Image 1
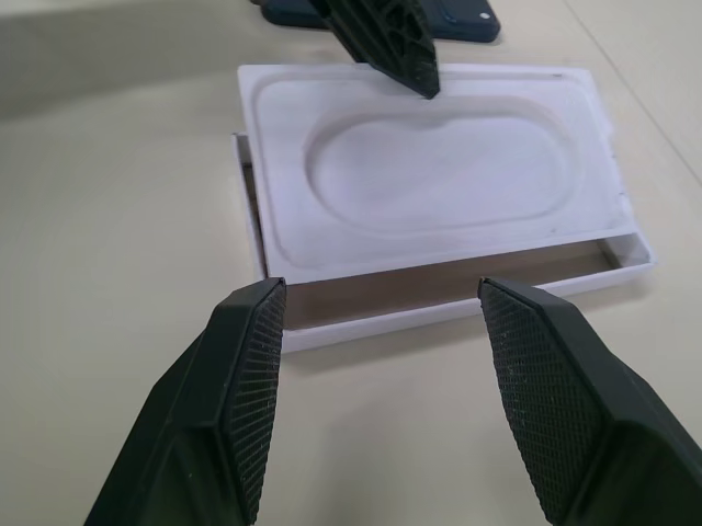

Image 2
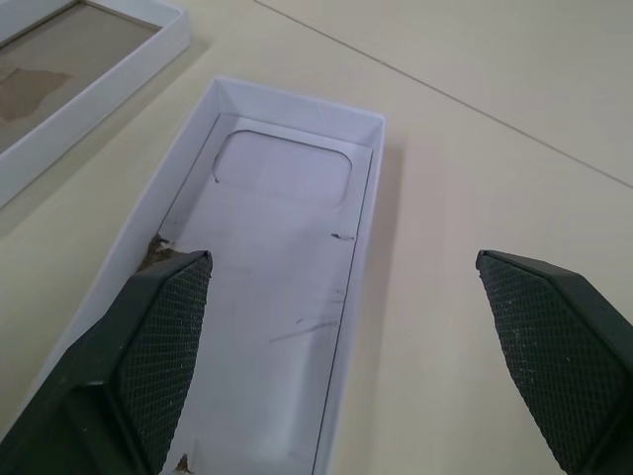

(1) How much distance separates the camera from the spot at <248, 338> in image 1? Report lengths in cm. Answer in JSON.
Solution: {"result_cm": 6.9}
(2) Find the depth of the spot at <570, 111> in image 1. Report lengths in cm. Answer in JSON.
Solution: {"result_cm": 20.5}
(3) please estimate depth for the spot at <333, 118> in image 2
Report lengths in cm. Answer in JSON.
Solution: {"result_cm": 22.8}
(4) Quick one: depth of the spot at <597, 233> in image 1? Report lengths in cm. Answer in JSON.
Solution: {"result_cm": 18.7}
